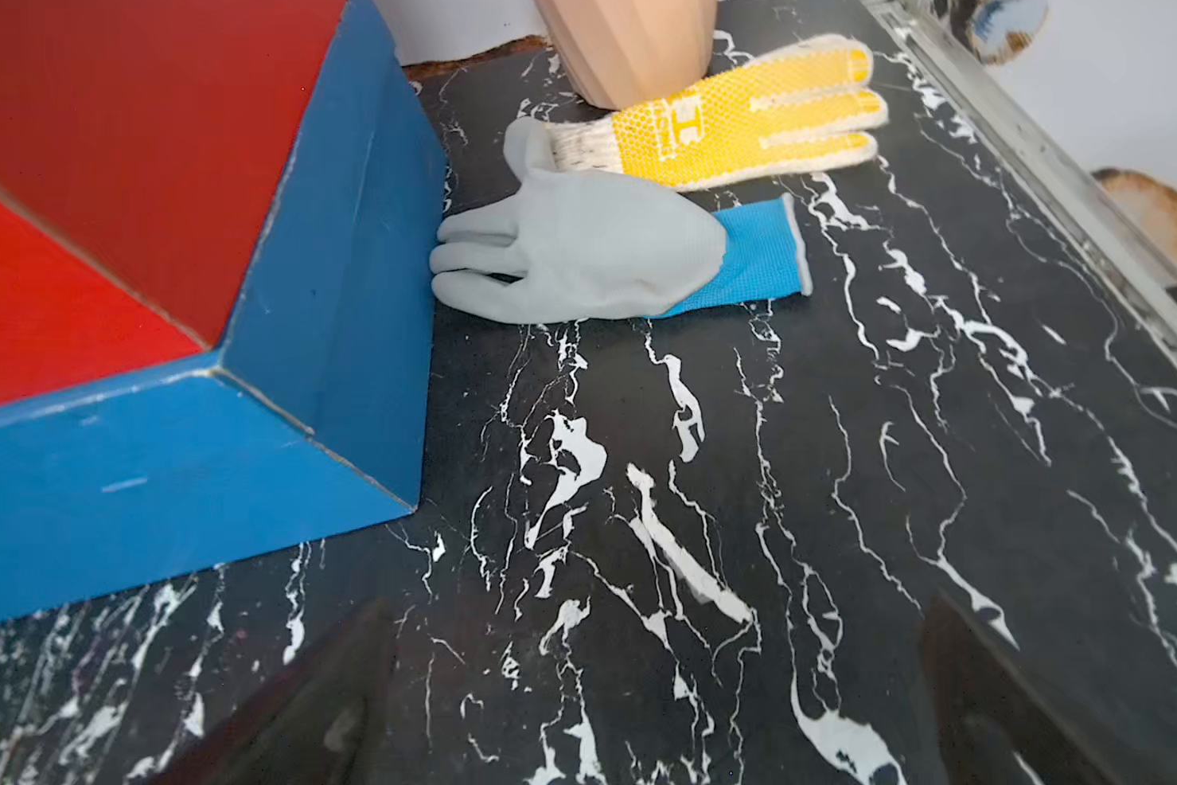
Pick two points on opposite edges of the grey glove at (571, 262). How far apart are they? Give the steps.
Real span ≈ 8.6 cm
Edges: (540, 323), (618, 174)
Span in pixels = √((618 - 540)² + (323 - 174)²) = 168 px
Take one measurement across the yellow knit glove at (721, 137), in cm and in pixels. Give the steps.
Real span ≈ 6.7 cm
Edges: (705, 79), (734, 181)
Span in pixels = √((734 - 705)² + (181 - 79)²) = 106 px
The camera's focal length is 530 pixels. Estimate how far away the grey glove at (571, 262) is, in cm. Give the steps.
Distance from the camera = focal length × real span / span in pixels = 530 × 8.6 / 168 = 27.1 cm
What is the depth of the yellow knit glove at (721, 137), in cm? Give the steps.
Distance from the camera = focal length × real span / span in pixels = 530 × 6.7 / 106 = 33.5 cm
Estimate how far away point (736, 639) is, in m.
0.195
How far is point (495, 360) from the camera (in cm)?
28.4
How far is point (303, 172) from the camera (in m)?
0.206
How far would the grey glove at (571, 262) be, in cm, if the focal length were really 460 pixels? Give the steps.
Distance from the camera = focal length × real span / span in pixels = 460 × 8.6 / 168 = 23.5 cm
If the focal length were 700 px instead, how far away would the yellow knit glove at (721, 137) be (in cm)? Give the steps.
Distance from the camera = focal length × real span / span in pixels = 700 × 6.7 / 106 = 44.2 cm
